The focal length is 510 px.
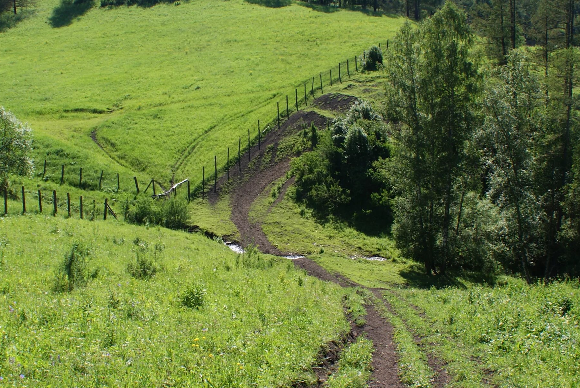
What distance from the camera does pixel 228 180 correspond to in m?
47.9

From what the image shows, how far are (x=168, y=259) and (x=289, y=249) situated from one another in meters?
16.9

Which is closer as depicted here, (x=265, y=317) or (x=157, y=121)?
(x=265, y=317)

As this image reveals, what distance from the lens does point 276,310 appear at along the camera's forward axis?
48.4 ft

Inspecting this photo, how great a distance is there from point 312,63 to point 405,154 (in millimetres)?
43501

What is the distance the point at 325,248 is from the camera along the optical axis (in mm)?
37585

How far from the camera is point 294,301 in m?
16.5

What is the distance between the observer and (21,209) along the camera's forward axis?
32.0 meters

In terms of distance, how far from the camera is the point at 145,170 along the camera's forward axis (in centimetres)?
4949

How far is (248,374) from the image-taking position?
9913 mm

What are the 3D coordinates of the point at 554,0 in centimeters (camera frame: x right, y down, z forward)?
(2412, -1780, 4854)

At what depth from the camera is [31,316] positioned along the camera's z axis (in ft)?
35.2

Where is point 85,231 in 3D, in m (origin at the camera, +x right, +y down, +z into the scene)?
(-10.30, 1.90, 25.27)

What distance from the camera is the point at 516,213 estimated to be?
3641 centimetres

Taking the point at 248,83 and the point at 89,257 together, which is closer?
the point at 89,257

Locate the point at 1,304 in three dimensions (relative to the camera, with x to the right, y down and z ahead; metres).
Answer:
(-6.56, 2.52, 11.32)

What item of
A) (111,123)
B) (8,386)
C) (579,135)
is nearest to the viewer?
(8,386)

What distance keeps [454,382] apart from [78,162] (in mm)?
42432

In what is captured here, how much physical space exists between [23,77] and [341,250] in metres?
59.0

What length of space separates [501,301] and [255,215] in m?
27.0

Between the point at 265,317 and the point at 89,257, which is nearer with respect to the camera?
the point at 265,317

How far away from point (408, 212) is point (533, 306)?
19.3m

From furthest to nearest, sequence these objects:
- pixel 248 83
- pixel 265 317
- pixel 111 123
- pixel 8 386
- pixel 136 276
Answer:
pixel 248 83 > pixel 111 123 > pixel 136 276 > pixel 265 317 > pixel 8 386
